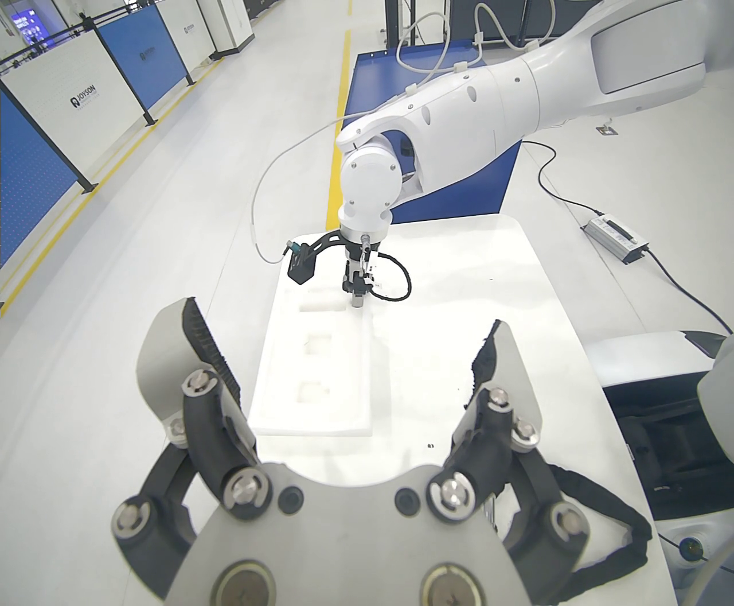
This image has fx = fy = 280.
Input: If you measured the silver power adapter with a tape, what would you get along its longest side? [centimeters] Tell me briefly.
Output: Looks like 28.3 cm.
